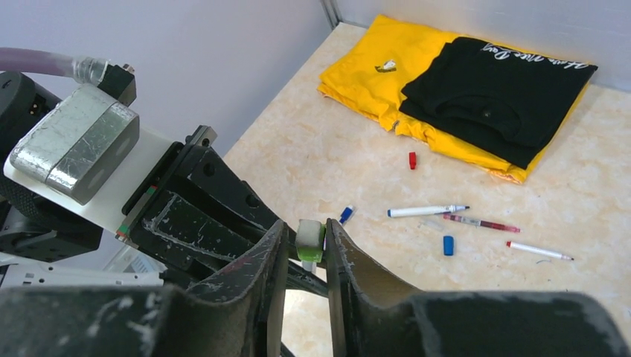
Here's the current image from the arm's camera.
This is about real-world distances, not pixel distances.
<question>What's the distance between point [324, 62] and point [134, 48]? No need to be exact.</question>
<answer>about 0.45 metres</answer>
<question>Depth reading at point [487, 103]? No need to be exact.</question>
<answer>about 0.59 metres</answer>
<question>Find which of point [606, 160] and point [176, 343] lies farther from the camera.</question>
<answer>point [606, 160]</answer>
<question>Estimate the camera's range to point [302, 323]. No need to be exact.</question>
<answer>about 0.57 metres</answer>
<question>Estimate the camera's range to point [134, 48]. No need to be exact.</question>
<answer>about 0.62 metres</answer>
<question>What's the camera depth reading for point [324, 62]? No need to be exact.</question>
<answer>about 0.86 metres</answer>
<question>What depth does the camera see point [32, 146] at? No need to be exact.</question>
<answer>about 0.12 metres</answer>
